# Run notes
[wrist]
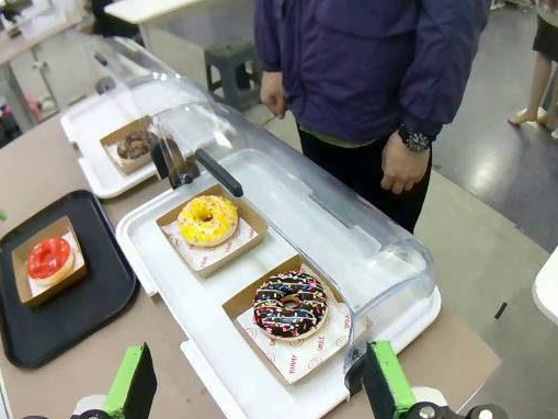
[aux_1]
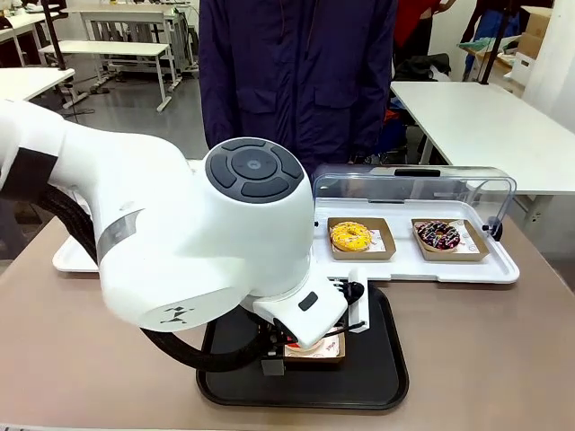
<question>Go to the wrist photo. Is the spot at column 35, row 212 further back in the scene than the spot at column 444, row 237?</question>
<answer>no</answer>
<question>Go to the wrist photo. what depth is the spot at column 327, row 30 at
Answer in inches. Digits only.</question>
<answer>23.5</answer>
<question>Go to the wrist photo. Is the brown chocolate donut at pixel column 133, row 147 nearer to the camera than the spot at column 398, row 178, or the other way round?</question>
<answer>spot at column 398, row 178</answer>
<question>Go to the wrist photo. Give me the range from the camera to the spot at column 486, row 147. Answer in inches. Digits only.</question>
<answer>79.1</answer>
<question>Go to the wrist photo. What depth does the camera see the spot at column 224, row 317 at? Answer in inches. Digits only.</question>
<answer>20.4</answer>
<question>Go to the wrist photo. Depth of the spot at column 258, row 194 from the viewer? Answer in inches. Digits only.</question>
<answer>26.5</answer>
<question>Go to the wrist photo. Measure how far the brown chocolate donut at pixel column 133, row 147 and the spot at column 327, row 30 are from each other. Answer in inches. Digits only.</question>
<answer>18.0</answer>
